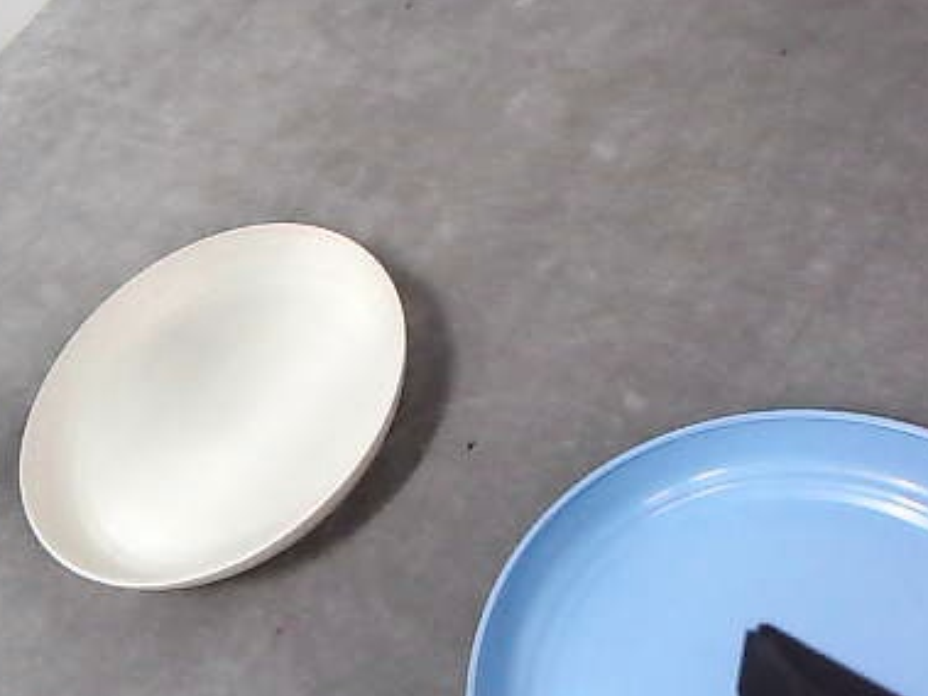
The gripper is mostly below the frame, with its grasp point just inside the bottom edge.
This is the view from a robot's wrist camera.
With 10cm more along my pointing direction, would I still be short of the blue plate located at (x=880, y=537)? Yes
With 70cm more along my pointing direction, would I still be short of the white plate located at (x=214, y=408)? No
Does the blue plate located at (x=880, y=537) appear on the left or right relative to the tool tip? right
Test item: indicate whether the white plate located at (x=214, y=408) is located left or right of the gripper. left
